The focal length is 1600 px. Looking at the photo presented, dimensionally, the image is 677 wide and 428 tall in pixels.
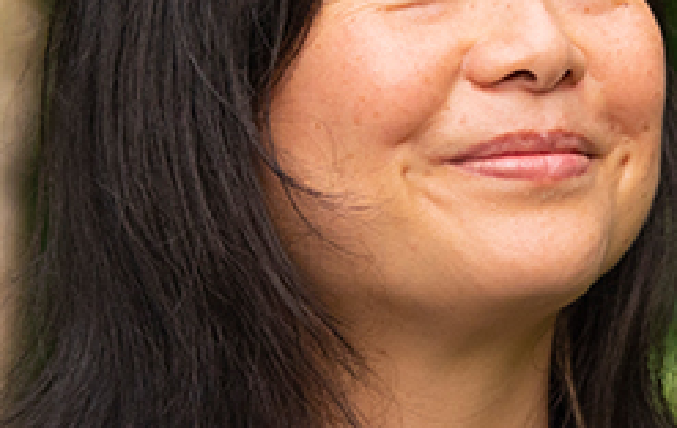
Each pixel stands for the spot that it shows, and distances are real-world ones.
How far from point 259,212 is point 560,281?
27cm

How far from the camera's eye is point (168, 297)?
1485mm

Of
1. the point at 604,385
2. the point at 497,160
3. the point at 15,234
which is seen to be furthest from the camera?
the point at 15,234

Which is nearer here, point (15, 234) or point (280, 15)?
point (280, 15)

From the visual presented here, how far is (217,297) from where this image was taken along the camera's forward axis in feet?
4.77

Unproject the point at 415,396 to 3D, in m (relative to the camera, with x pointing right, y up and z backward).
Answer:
(0.07, -0.17, -1.48)

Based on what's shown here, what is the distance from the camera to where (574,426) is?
1.69 metres

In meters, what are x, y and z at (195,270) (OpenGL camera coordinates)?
(-0.13, -0.05, -1.46)

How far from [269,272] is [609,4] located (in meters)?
0.41

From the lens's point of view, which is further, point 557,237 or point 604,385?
point 604,385

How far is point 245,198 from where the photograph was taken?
1427mm

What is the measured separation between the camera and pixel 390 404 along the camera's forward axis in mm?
1483

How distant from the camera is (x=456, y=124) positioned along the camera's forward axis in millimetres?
1358

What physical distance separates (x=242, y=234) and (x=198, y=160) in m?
0.08

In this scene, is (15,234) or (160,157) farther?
(15,234)

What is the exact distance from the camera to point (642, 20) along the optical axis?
59.3 inches

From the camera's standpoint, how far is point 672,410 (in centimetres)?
185

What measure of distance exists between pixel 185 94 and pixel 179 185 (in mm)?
82

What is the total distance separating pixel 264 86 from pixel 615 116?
0.32 m

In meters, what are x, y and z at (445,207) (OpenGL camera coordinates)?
(0.09, 0.01, -1.37)

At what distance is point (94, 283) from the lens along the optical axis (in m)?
1.56

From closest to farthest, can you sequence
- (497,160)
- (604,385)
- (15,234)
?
(497,160) < (604,385) < (15,234)

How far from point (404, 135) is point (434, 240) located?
3.7 inches
